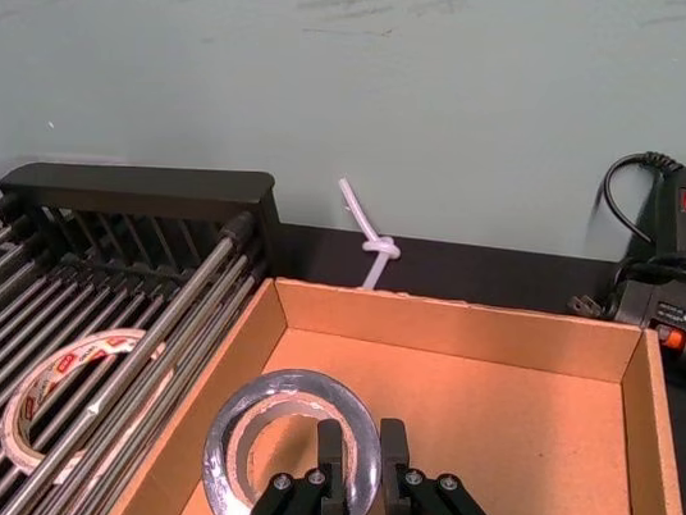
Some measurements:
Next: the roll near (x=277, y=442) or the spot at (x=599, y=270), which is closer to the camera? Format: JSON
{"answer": "roll near (x=277, y=442)"}

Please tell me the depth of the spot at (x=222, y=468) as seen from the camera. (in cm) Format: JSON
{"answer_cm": 17.0}

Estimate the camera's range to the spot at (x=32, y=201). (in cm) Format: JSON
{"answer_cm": 35.2}

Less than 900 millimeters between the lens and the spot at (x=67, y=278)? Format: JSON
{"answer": true}

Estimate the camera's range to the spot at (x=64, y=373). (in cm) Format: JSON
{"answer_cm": 29.3}

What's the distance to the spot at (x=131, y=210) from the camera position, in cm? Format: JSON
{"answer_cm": 31.7}

